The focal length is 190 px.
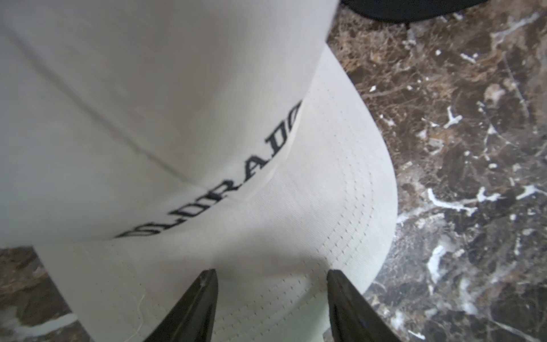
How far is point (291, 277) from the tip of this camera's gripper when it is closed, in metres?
0.014

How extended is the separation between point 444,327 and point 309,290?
3.22 inches

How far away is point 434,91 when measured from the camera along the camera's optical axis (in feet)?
0.390

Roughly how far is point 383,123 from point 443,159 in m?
0.043

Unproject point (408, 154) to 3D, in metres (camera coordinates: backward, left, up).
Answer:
(-0.115, -0.082, 0.009)

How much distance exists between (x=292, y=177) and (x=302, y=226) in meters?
0.026

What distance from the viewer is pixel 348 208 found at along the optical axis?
0.354ft

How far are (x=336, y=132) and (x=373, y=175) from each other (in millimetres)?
31

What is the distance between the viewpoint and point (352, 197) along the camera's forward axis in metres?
0.109

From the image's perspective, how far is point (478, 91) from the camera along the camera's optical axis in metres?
0.121

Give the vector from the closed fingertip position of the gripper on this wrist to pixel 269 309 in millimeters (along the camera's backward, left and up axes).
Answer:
(-5, 1, -18)

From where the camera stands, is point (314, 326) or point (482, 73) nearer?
point (314, 326)

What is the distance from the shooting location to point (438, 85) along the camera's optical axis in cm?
11.9

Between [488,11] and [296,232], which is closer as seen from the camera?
[296,232]

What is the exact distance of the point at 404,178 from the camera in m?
0.113

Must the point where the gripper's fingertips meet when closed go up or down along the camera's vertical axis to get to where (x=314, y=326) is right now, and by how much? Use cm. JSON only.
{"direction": "down", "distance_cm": 2.7}

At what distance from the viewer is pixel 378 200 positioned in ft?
0.360

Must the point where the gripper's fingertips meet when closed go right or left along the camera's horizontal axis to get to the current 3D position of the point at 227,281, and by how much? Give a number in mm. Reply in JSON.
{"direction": "left", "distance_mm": 23}

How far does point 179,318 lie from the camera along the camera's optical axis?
2.58 inches

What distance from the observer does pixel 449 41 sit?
0.122 metres

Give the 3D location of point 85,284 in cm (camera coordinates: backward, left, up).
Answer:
(-9.5, 9.2, -5.3)

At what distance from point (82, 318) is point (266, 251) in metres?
0.094

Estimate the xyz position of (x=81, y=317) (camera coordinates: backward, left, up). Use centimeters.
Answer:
(-9.3, 9.3, -6.7)

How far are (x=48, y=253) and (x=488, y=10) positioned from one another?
0.289 m
